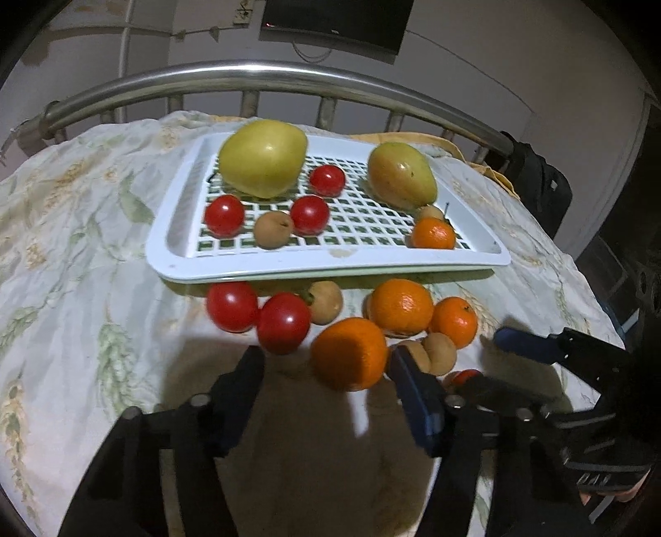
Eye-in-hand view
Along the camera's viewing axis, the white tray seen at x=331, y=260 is 14 cm out.
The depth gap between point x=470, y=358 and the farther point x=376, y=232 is 6 cm.
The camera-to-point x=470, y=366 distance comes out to 15 cm.
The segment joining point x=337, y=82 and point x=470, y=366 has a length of 45 cm.
